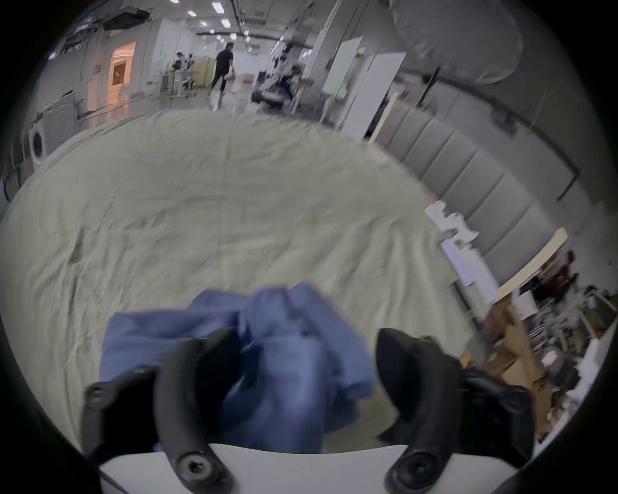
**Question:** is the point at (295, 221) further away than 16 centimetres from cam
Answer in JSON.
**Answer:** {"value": true}

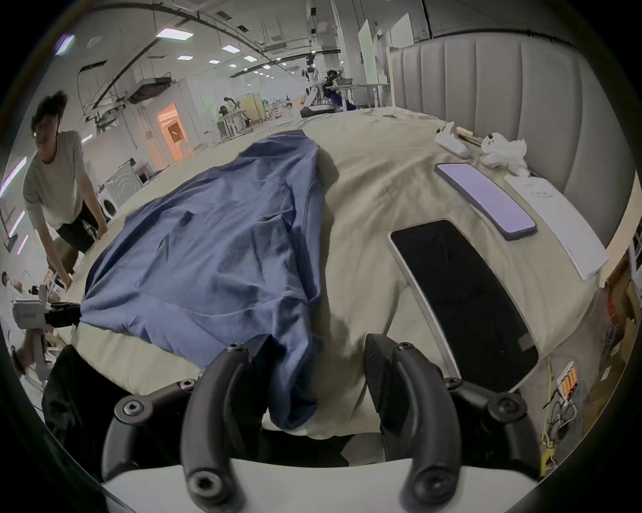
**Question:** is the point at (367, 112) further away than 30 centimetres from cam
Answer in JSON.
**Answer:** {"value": true}

